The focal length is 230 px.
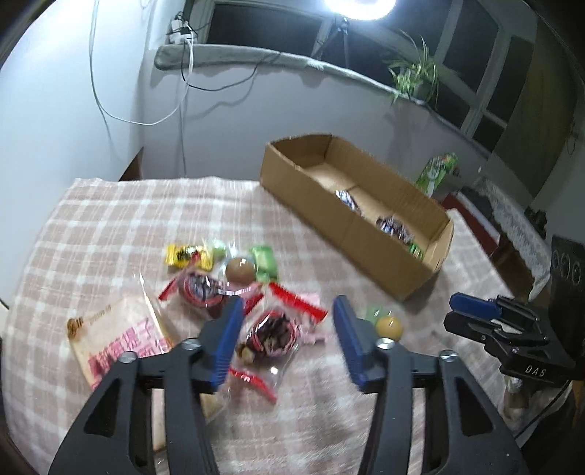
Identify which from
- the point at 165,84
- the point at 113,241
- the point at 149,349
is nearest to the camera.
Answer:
the point at 149,349

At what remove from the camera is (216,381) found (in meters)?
0.063

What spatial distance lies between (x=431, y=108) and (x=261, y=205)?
0.811 m

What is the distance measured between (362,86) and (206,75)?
1.526 ft

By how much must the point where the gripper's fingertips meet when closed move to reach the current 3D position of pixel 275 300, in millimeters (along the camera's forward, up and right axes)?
(54, -14, -11)

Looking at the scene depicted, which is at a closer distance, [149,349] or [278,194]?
[149,349]

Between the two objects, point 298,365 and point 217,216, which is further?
point 217,216

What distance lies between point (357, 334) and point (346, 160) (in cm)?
34.9

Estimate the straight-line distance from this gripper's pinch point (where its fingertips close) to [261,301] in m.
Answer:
0.071

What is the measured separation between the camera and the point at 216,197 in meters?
0.269

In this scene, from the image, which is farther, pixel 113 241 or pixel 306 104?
pixel 306 104

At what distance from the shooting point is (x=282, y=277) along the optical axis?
217mm

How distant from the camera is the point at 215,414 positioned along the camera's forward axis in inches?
4.53

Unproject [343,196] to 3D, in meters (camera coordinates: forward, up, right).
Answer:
(0.297, 0.064, 0.074)

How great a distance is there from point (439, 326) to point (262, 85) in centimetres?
67.4

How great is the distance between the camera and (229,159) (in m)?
0.670

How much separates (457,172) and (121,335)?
1194mm

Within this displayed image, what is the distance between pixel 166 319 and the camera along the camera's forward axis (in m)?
0.140

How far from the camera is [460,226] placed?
411mm

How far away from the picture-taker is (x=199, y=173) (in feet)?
2.232

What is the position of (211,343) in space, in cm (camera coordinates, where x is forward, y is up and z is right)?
(7.6, -3.8, -2.9)

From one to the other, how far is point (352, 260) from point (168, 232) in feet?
0.683

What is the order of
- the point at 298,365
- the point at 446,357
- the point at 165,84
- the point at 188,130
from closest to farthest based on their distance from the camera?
1. the point at 446,357
2. the point at 298,365
3. the point at 165,84
4. the point at 188,130

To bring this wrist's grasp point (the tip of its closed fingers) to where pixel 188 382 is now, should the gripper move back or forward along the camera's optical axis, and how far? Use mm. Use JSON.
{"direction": "back", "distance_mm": 76}

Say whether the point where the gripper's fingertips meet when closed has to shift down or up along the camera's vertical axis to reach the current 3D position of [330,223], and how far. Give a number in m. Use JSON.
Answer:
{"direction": "up", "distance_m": 0.057}

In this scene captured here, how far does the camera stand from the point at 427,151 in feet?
2.526

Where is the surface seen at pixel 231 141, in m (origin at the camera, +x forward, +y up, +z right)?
(0.628, 0.313, -0.177)
